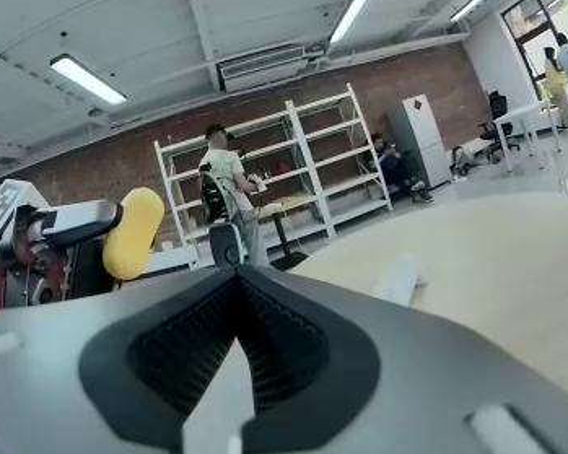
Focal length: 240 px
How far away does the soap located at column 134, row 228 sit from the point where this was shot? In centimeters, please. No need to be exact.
Around 20 centimeters.
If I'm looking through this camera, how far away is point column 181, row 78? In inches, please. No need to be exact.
Somewhere near 119 inches.
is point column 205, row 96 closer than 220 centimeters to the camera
No.
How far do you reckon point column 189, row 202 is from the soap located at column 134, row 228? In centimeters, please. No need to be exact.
Straight line: 353 centimeters.
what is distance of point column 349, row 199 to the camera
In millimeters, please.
Approximately 4227 millimeters.
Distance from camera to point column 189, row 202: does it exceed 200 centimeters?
Yes.
